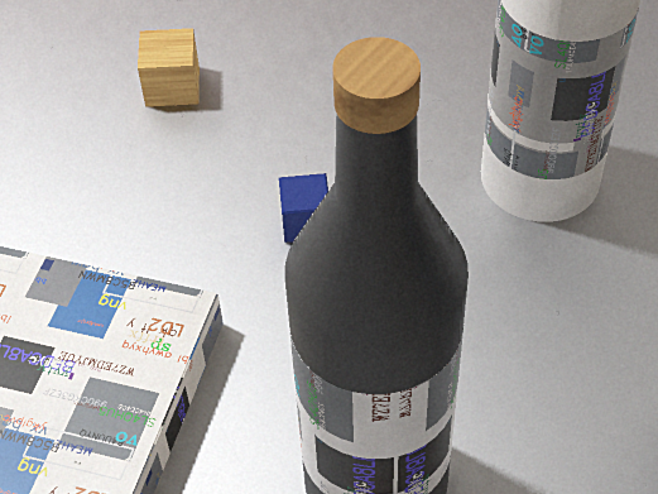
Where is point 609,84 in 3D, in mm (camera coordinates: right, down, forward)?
(155, -90, 681)

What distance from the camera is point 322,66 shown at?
853 mm

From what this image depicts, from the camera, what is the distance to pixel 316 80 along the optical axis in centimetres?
84.5

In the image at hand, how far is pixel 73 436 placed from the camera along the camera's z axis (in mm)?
648

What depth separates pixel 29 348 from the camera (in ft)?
2.238

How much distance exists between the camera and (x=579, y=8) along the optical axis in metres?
0.627

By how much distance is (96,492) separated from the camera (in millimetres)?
628

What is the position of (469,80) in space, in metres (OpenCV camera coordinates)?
(0.095, -0.113, 0.841)

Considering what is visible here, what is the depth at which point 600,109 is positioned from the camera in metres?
0.694

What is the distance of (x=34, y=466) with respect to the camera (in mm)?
638

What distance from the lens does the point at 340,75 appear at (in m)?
0.420

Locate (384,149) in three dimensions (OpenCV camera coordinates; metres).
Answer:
(0.019, -0.034, 0.434)
